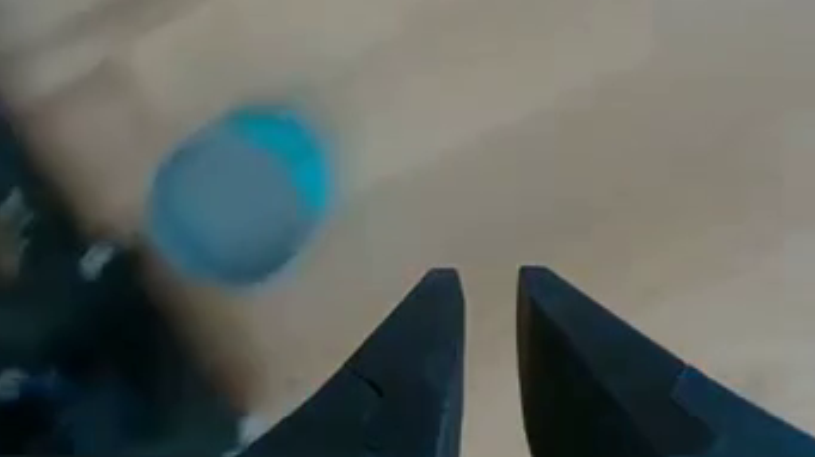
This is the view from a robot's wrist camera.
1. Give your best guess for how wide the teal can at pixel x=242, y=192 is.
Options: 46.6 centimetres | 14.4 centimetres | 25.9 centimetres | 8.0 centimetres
8.0 centimetres
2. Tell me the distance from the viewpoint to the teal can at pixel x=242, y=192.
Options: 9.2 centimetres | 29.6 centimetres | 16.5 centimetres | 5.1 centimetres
29.6 centimetres
